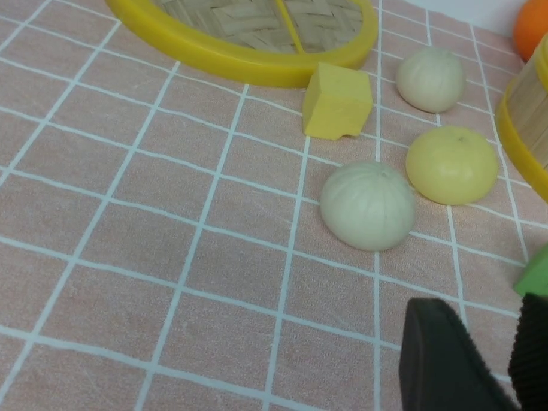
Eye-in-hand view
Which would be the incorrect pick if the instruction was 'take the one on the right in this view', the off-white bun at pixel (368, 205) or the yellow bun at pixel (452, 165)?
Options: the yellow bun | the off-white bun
the off-white bun
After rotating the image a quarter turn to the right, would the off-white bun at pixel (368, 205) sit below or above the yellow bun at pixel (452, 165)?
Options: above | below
above
